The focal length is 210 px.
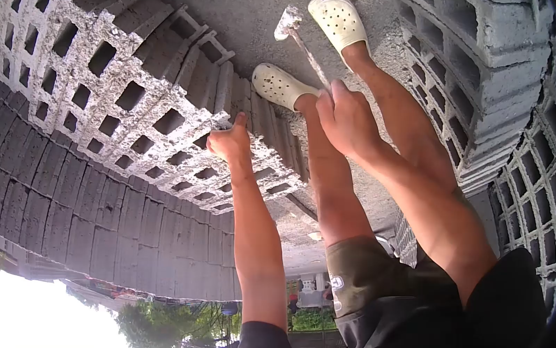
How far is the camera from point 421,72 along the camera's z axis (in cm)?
45.9

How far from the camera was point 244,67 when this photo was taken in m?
0.559

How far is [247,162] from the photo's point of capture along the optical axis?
0.400m

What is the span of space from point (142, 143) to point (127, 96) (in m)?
0.166

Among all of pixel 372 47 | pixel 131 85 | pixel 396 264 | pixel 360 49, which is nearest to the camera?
pixel 131 85

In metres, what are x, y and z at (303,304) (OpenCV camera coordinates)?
(0.787, 3.808, 5.384)

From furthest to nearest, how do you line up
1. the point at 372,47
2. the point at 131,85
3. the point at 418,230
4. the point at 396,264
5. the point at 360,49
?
the point at 372,47, the point at 360,49, the point at 396,264, the point at 131,85, the point at 418,230

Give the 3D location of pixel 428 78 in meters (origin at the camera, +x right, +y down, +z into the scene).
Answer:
(0.416, -0.247, 0.431)

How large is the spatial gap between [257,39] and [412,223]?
1.811 ft

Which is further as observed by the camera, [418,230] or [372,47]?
[372,47]

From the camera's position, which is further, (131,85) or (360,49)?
(360,49)

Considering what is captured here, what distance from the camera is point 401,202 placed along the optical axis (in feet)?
0.790

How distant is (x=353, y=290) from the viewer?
328 millimetres

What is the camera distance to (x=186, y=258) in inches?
35.10

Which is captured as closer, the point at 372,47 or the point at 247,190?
the point at 247,190

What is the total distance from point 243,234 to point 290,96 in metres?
0.415

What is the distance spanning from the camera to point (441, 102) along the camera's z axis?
0.411m

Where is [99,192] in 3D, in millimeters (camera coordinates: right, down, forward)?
(-664, 85, 594)

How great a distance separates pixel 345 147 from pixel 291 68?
1.346ft

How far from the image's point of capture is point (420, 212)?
0.216 metres

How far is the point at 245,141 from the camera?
40.6 cm

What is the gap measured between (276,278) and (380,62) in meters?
0.654

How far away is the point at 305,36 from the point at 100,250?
966mm
